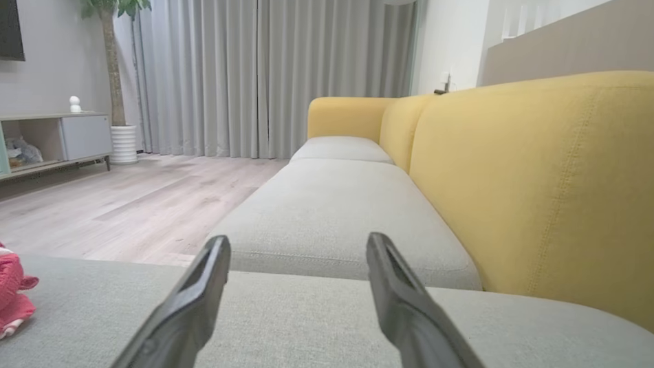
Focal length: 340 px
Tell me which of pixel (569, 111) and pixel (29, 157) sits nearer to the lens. Pixel (569, 111)
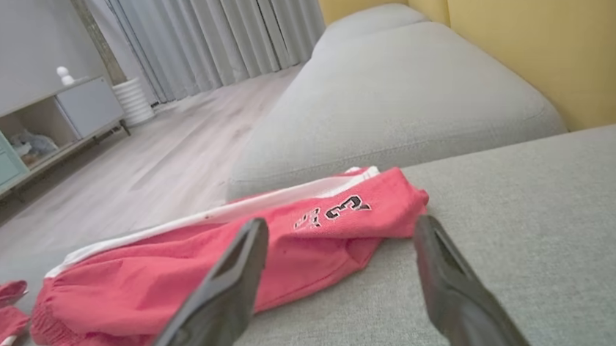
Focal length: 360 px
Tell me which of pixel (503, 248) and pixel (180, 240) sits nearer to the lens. Pixel (503, 248)
